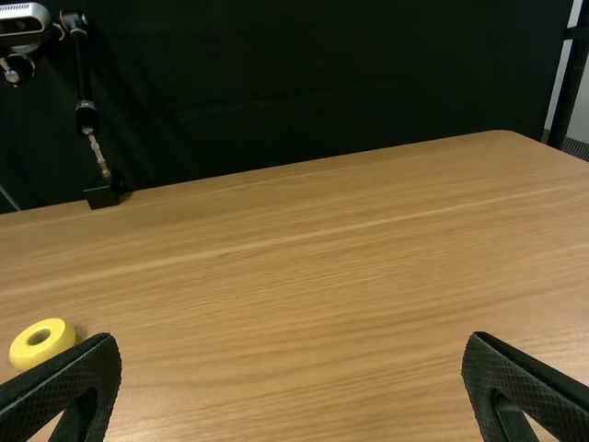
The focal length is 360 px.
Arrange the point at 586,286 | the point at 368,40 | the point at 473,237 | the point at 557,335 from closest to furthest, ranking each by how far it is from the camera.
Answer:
1. the point at 557,335
2. the point at 586,286
3. the point at 473,237
4. the point at 368,40

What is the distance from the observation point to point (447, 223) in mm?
410

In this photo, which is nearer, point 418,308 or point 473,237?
point 418,308

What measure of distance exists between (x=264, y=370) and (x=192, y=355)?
6.4 centimetres

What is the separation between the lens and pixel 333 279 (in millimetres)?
351

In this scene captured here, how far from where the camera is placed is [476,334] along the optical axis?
0.089 meters

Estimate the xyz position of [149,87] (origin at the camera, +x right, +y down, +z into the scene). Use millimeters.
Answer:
(-262, -254, 669)

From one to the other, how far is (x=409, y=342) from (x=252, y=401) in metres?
0.127

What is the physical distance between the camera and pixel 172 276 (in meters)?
0.390

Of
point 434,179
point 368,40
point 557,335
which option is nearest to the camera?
point 557,335

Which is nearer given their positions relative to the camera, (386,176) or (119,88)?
(386,176)

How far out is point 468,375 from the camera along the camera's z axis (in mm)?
91

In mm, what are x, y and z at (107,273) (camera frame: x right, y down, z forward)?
(-210, 58, 412)

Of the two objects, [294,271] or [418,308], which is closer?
[418,308]

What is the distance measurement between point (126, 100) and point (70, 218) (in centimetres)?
26.1

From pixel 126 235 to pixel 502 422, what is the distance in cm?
48.5

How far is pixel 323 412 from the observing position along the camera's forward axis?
23.7cm

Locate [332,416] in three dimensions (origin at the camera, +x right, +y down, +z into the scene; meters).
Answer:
(0.029, 0.128, 0.234)

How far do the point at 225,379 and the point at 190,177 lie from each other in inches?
22.21

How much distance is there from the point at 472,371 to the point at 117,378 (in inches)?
3.65

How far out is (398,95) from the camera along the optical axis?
71.6cm

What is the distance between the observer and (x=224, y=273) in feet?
1.251

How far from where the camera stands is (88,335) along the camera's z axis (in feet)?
1.073
